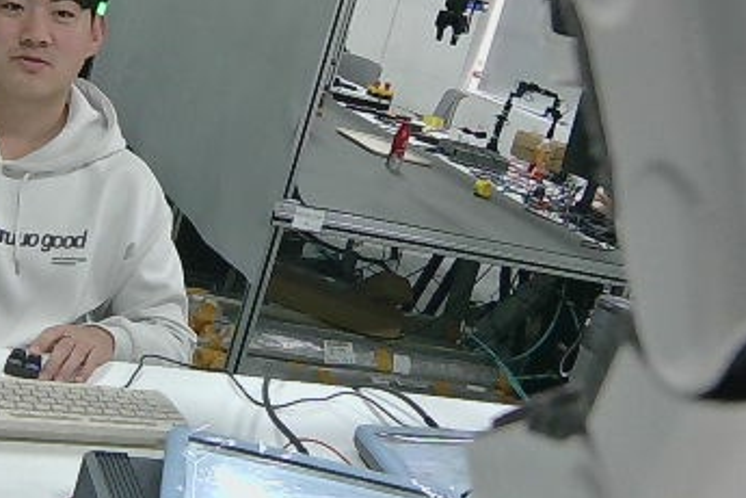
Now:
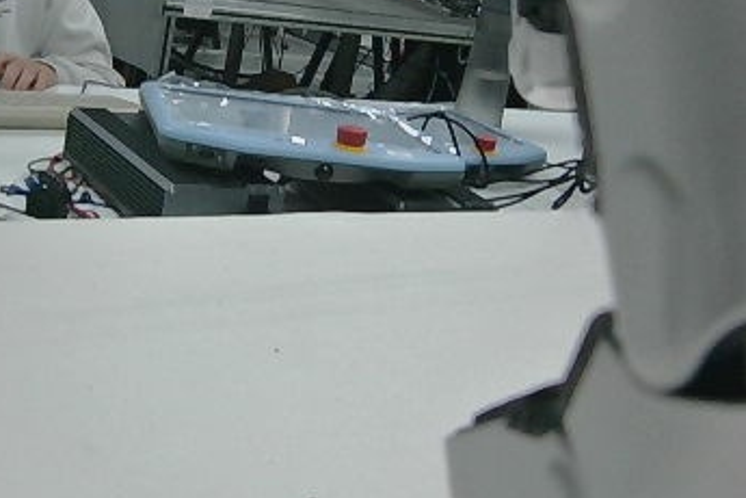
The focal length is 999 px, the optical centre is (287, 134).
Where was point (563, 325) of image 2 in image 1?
out of view
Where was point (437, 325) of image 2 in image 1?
out of view
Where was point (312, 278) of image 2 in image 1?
out of view
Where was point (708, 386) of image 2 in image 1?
on the gripper
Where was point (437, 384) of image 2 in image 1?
out of view
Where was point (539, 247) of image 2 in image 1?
out of view
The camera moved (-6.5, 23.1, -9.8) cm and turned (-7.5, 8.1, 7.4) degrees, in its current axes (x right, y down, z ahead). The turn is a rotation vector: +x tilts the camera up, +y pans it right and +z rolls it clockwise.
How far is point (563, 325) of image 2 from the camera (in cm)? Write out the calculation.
Match in image 1: out of view, so can't triangulate
Depth ≈ 65.7 cm
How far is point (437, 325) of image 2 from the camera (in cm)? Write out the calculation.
Match in image 1: out of view, so can't triangulate
Depth ≈ 61.8 cm
